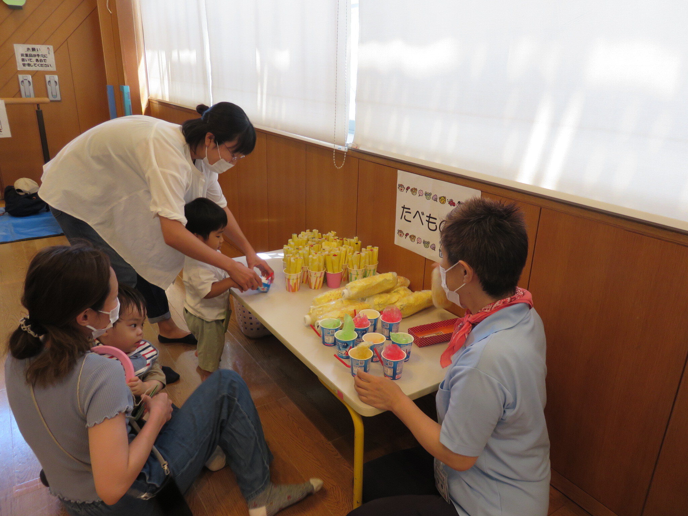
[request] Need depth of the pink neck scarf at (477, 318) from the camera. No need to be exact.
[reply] 1.49 m
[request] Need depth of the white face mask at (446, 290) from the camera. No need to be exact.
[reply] 1.55 m
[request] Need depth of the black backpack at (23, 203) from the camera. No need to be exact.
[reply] 4.61 m
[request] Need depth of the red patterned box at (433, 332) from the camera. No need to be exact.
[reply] 1.94 m
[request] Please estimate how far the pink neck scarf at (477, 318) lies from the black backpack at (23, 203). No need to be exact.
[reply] 4.10 m
